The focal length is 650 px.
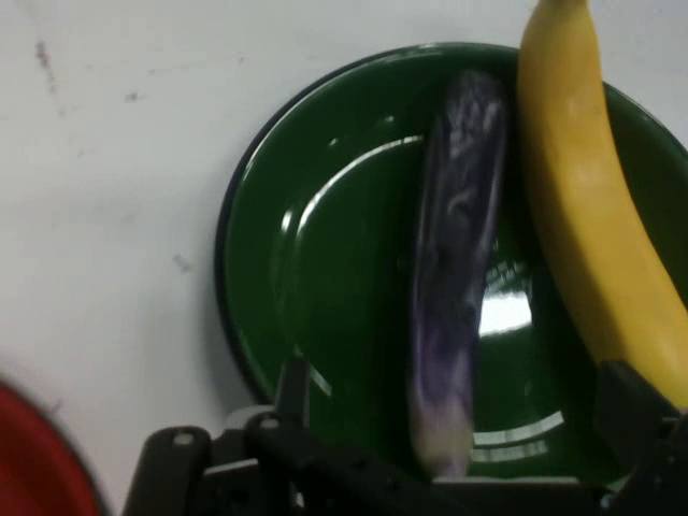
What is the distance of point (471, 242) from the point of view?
10.23 inches

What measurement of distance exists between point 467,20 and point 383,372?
0.648 feet

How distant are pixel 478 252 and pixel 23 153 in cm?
21.5

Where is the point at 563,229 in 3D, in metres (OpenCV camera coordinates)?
(0.090, -0.011, 0.268)

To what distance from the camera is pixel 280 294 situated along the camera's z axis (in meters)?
0.280

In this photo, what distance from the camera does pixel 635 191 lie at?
0.310 metres

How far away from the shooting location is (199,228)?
0.299m

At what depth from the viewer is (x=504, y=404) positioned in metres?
0.272

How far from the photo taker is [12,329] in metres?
0.275

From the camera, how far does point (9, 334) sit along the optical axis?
0.274m

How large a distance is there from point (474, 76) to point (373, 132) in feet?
0.172

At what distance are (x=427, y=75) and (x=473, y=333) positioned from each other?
0.125 metres

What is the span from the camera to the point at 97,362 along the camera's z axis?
273mm

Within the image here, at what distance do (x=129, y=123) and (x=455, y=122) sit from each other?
0.512ft

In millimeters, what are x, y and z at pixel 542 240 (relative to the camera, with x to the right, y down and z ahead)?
(87, -8, 288)

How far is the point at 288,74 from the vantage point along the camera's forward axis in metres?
0.330

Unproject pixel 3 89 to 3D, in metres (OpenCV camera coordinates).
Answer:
(-0.166, -0.082, 0.320)

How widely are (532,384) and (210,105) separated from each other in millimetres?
199
